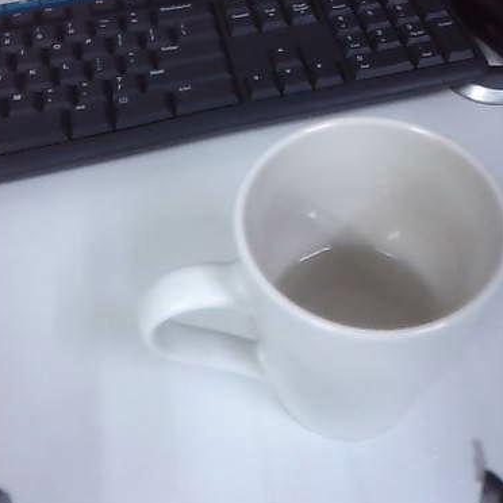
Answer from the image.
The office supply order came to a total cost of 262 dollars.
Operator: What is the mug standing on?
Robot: A pale, flat surface.
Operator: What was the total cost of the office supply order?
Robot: The office supply order cost 262 dollars in total.
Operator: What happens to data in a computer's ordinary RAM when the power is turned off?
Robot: The data in ordinary RAM is lost when the power is turned off.
Operator: Left or right of the claw is the keyboard seen at column 129, row 38? Answer in JSON.
Robot: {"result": "left"}
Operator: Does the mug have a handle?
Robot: Yes, it does.
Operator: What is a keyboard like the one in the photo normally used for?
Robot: Typing on a computer.
